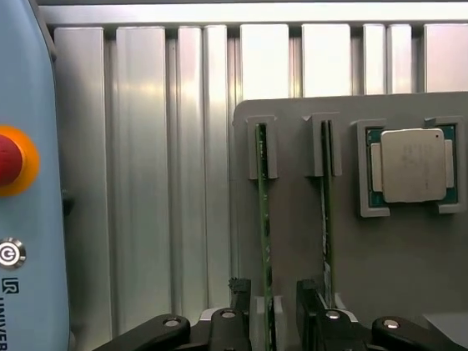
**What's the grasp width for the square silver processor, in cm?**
3.8

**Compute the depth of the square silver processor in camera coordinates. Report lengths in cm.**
19.1

